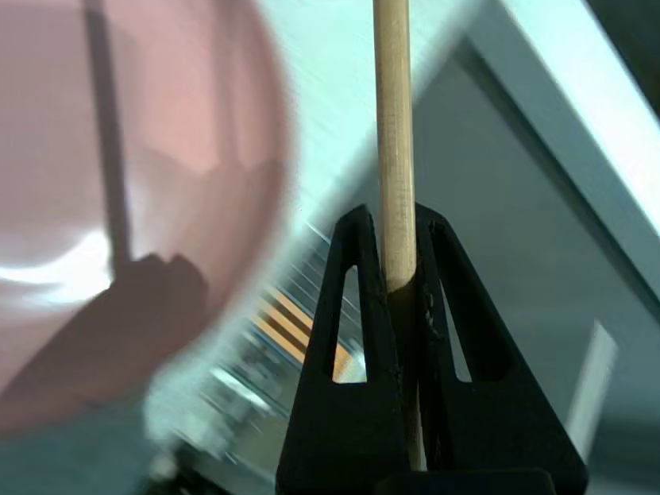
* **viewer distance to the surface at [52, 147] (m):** 0.21
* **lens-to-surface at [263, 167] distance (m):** 0.24
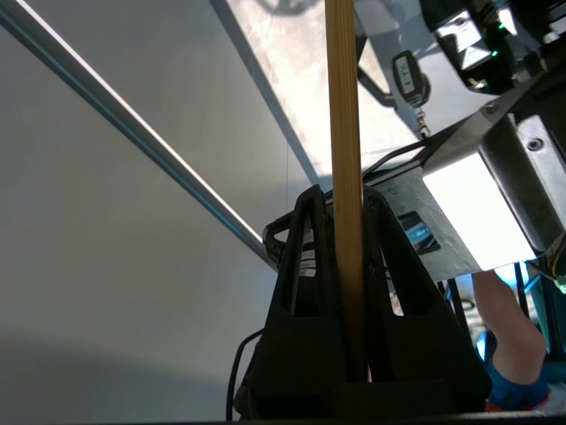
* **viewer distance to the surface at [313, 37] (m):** 0.81
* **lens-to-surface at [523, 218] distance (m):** 0.32
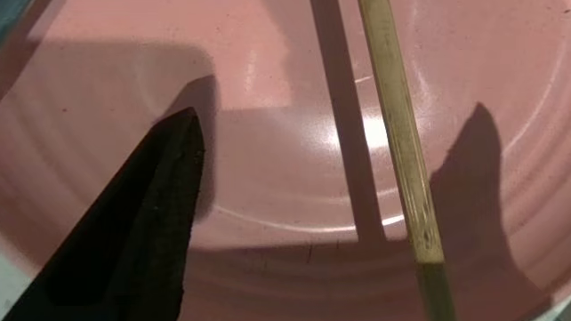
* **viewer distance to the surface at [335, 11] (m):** 0.17
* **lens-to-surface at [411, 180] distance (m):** 0.14
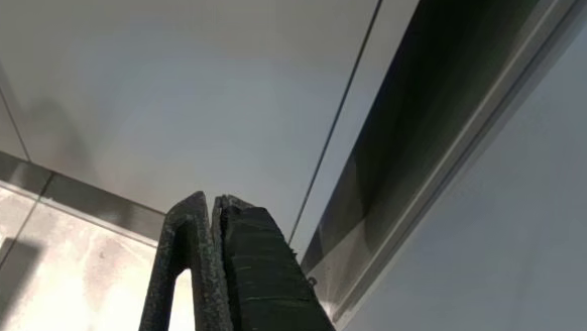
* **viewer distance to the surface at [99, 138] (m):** 0.62
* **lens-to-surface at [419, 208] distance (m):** 0.42
